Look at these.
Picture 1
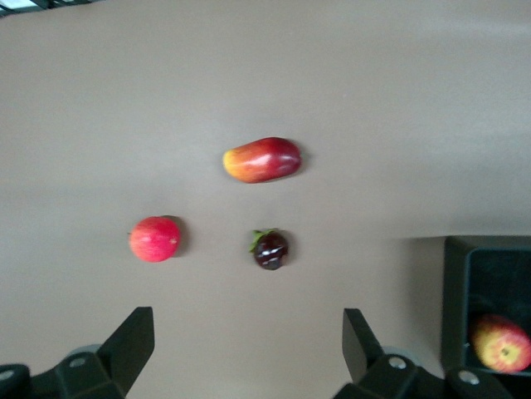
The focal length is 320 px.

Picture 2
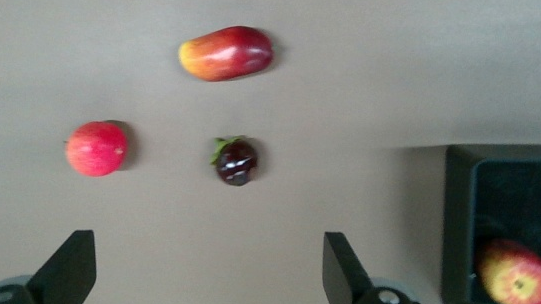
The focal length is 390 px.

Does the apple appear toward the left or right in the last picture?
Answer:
right
